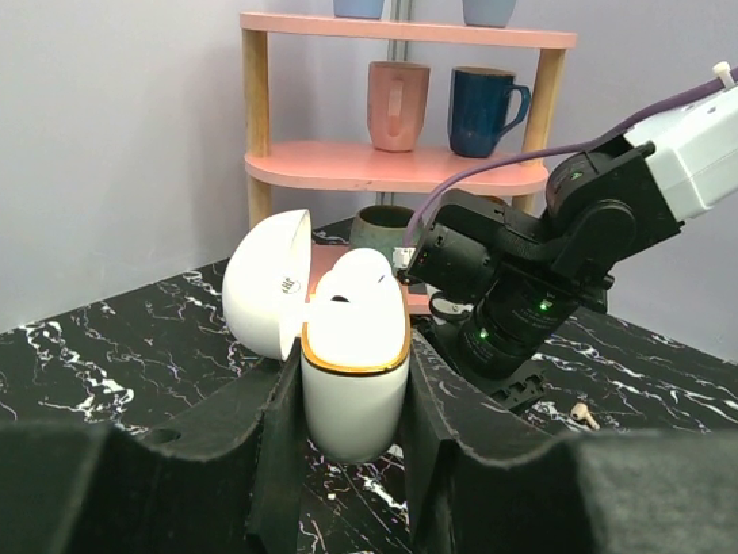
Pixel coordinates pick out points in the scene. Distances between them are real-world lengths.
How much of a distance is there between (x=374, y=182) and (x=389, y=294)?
50.8cm

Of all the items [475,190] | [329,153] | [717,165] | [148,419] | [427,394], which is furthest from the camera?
[329,153]

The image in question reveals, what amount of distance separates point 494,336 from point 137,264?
53.8cm

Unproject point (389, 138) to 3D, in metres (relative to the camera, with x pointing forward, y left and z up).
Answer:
(0.715, -0.027, 0.187)

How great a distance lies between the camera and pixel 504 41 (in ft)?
1.92

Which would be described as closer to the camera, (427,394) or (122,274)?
(427,394)

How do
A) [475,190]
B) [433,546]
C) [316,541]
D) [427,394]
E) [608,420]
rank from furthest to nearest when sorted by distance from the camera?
[475,190]
[608,420]
[316,541]
[427,394]
[433,546]

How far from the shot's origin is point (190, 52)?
0.67 metres

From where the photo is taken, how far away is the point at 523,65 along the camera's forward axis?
0.79 m

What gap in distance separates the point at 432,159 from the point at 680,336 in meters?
0.45

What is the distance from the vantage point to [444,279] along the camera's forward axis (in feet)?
1.22

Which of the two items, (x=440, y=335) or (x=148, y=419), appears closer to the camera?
(x=440, y=335)

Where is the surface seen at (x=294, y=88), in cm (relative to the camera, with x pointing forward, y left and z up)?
(81.4, 11.6, 29.3)

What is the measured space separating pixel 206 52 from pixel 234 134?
0.397ft

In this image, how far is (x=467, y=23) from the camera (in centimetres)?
65.8

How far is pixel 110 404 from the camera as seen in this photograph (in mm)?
530

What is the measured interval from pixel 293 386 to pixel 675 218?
29.2 cm

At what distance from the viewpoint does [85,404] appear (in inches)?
20.76

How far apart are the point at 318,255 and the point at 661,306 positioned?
515 mm

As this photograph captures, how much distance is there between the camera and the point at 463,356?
1.403ft

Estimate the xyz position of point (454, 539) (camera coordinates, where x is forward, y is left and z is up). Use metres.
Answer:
(0.063, -0.010, -0.031)

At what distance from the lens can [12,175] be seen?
0.57 metres

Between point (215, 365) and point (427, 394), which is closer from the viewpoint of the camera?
point (427, 394)
